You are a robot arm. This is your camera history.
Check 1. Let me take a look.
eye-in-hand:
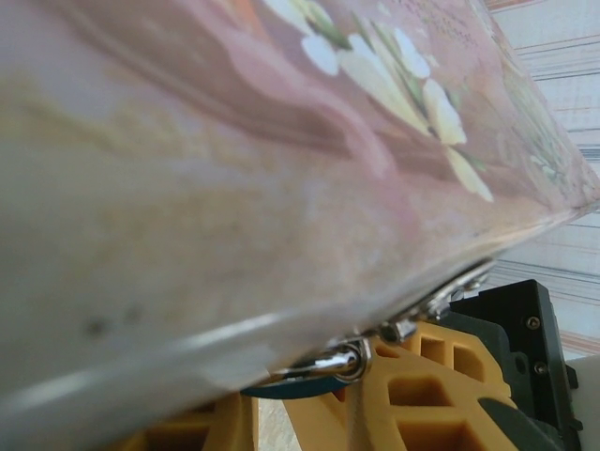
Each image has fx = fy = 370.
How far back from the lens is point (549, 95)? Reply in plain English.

That's 51.8 cm.

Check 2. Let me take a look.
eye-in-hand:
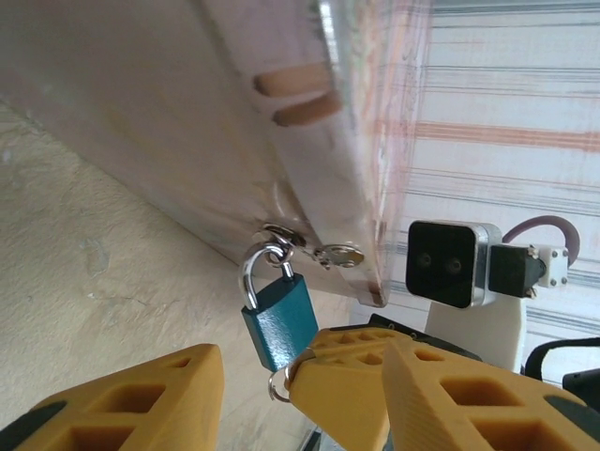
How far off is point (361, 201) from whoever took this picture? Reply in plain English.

About 8.6 cm.

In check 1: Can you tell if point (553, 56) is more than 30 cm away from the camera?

yes

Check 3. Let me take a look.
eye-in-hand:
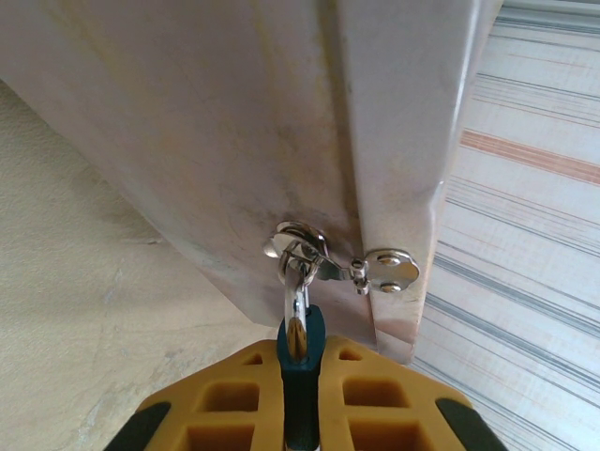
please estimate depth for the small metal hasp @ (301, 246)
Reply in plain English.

Approximately 8.8 cm.

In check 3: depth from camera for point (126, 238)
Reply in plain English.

The depth is 17.8 cm.

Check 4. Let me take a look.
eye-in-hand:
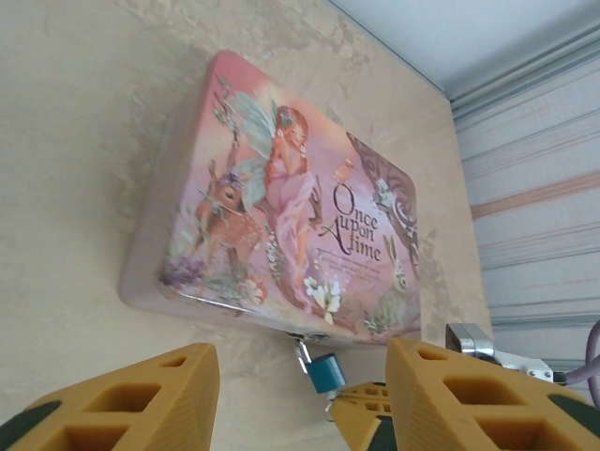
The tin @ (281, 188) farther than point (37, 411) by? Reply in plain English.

I'd say 19.8 cm.

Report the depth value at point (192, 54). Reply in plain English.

The depth is 34.7 cm.

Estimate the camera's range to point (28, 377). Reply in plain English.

About 20.8 cm from the camera.

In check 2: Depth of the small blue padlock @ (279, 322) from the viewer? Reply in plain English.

Around 11.1 cm.

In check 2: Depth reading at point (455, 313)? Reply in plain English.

18.7 cm.

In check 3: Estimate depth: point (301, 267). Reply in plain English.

Approximately 8.5 cm.

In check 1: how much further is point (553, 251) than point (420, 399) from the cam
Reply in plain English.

My estimate is 49.5 cm.

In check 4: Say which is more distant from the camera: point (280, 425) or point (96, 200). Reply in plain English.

Point (280, 425) is the farther one.

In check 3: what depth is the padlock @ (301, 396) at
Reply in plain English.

Around 7.5 cm.

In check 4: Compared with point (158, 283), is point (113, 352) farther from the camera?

yes

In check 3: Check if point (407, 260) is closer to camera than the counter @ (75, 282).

yes

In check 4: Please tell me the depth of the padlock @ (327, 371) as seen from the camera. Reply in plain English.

It's about 27.5 cm away.

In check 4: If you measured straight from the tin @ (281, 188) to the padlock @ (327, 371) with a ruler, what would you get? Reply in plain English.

Approximately 14.0 cm.

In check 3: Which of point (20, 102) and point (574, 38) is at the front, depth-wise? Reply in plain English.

I'd say point (20, 102).

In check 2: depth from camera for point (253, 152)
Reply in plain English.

Maybe 7.7 cm.

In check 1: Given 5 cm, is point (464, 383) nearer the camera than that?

no

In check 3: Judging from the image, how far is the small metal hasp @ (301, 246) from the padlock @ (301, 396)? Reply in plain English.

Somewhere around 3.2 cm.

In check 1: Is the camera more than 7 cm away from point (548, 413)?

yes

